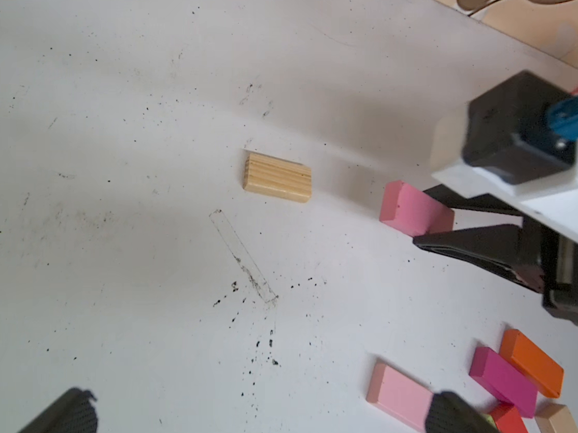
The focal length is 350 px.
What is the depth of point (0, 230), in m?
0.241
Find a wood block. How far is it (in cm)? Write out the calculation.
Pixel: (273, 176)
Endpoints: (244, 170), (311, 184)
Apparent size = √((311 - 244)² + (184 - 170)²) = 68 px
Actual size ≈ 6.1 cm
Distance = focal length × actual size / apparent size = 350 × 6.1 / 68 = 31.4 cm
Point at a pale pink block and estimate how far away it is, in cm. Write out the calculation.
Pixel: (397, 394)
Endpoints: (390, 415), (411, 379)
Apparent size = √((411 - 390)² + (415 - 379)²) = 42 px
Actual size ≈ 3.1 cm
Distance = focal length × actual size / apparent size = 350 × 3.1 / 42 = 25.8 cm
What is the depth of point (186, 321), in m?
0.258
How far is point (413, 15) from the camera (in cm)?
47.7
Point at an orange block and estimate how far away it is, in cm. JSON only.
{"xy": [519, 349], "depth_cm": 32.6}
